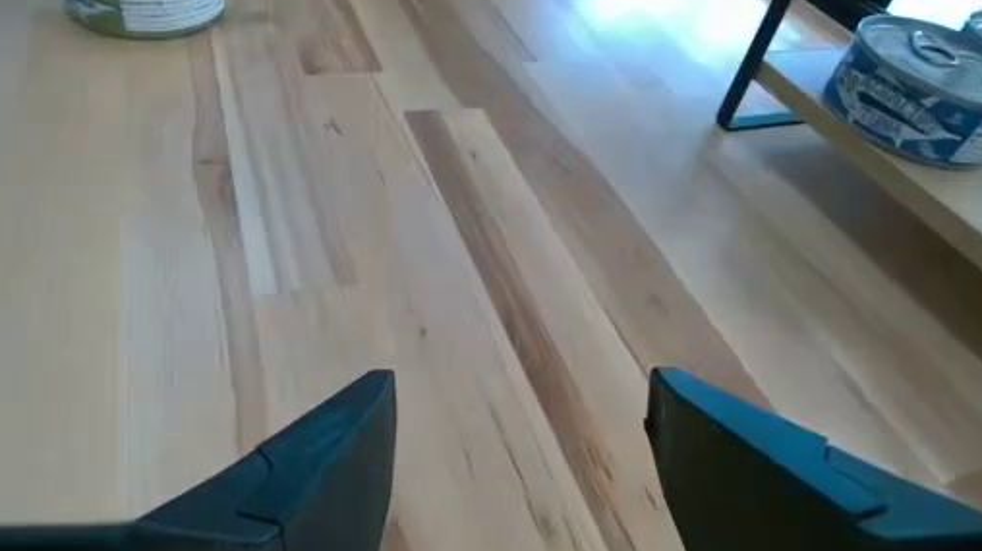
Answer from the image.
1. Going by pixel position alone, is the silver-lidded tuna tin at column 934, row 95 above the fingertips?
Yes.
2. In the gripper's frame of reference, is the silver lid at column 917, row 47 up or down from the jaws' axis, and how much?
Looks like 60 mm up.
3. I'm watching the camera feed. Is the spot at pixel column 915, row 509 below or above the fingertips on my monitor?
In the camera image, the spot at pixel column 915, row 509 is below the fingertips.
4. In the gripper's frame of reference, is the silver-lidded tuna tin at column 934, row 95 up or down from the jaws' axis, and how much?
Looks like 40 mm up.
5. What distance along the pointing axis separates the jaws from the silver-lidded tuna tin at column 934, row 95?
180 mm ahead.
